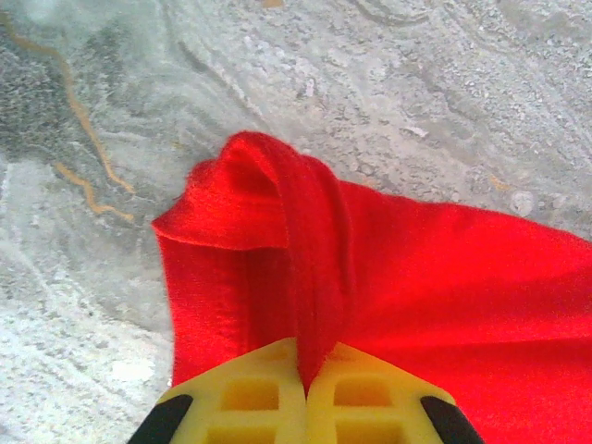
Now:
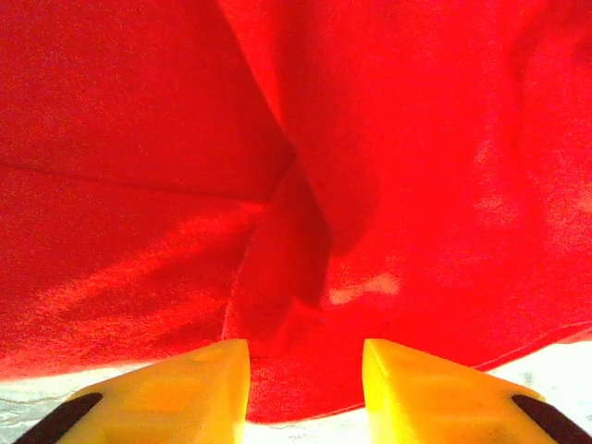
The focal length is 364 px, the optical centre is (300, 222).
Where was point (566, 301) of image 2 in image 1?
out of view
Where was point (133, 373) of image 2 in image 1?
on the gripper
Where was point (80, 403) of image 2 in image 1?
on the gripper
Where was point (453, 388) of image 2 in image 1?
on the gripper
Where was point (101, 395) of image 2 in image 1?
on the gripper
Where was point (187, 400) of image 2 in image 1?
on the gripper
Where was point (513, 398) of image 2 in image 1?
on the gripper
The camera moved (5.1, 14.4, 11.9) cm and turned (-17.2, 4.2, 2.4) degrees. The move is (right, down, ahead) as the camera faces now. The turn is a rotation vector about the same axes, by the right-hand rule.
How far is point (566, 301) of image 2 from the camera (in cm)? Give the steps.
Same point in image 1: out of view, so can't triangulate
Estimated depth ≈ 12.8 cm
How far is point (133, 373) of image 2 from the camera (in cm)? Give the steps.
Same point in image 1: it moves with the camera, so can't triangulate
Estimated depth ≈ 7.1 cm
